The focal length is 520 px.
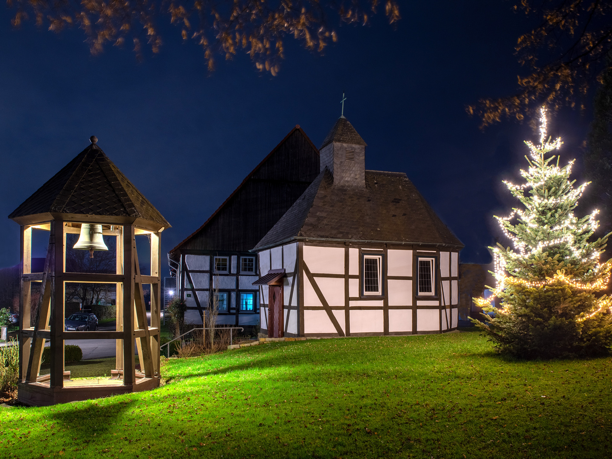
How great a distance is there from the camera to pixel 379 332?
20372mm

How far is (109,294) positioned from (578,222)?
61.6 meters

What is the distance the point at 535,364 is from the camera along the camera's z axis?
11.6 metres

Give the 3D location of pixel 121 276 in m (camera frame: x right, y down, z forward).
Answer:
(-3.62, 0.93, 10.33)

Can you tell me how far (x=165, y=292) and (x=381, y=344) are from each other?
44449 mm

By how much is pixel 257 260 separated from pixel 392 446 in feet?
70.9

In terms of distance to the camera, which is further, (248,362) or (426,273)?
(426,273)

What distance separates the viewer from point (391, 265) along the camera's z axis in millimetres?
20750

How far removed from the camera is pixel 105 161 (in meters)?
11.2

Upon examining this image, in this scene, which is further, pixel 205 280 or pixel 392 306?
pixel 205 280

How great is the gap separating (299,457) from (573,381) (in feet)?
19.8

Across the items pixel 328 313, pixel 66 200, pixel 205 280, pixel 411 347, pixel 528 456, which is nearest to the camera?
pixel 528 456

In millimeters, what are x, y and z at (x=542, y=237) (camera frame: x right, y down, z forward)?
(5807, 204, 12649)

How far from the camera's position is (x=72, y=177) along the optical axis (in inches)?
412

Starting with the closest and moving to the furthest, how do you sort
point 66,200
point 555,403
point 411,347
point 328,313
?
point 555,403
point 66,200
point 411,347
point 328,313

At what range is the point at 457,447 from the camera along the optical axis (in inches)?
262

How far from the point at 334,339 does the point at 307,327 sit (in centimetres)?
120

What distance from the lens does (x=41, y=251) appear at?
3023 inches

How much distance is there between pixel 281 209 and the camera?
28.2m

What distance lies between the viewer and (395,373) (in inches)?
445

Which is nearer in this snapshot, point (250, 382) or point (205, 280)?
point (250, 382)

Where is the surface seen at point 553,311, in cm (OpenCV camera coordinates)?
(579, 192, 1205)

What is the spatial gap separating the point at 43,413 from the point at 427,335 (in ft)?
47.0
